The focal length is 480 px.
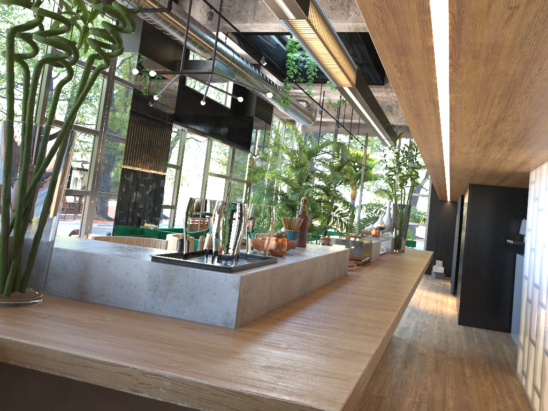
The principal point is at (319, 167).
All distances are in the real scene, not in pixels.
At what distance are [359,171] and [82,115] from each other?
8.84 meters

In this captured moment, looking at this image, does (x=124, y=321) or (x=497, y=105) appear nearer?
(x=124, y=321)

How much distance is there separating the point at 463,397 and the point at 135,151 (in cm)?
504

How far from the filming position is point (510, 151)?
3.72m

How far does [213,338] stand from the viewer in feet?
4.08

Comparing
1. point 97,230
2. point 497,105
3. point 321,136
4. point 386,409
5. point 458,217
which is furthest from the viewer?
point 321,136

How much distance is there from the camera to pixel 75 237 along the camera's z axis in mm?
1885

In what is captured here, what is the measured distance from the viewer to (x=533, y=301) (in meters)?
4.13

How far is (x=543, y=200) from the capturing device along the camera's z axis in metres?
4.02

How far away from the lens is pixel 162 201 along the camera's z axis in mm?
8040

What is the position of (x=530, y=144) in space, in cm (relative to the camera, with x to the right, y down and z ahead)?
(149, -16, 336)

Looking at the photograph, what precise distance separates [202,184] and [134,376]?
8.48 meters

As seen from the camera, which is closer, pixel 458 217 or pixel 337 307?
pixel 337 307

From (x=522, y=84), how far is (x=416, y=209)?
11.6 meters

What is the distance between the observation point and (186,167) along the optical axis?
866 cm

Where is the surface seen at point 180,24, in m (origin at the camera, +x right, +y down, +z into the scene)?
(-1.81, -1.87, 6.20)

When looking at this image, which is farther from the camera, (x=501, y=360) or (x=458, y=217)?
(x=458, y=217)

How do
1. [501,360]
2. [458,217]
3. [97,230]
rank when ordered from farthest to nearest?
[458,217], [97,230], [501,360]

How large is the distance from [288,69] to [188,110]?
2.33 m

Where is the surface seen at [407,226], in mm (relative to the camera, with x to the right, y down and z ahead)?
(953, 633, 5128)

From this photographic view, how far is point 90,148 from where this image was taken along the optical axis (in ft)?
20.8

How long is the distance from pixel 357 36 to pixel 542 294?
4.62 m

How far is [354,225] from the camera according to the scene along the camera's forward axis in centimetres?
1374
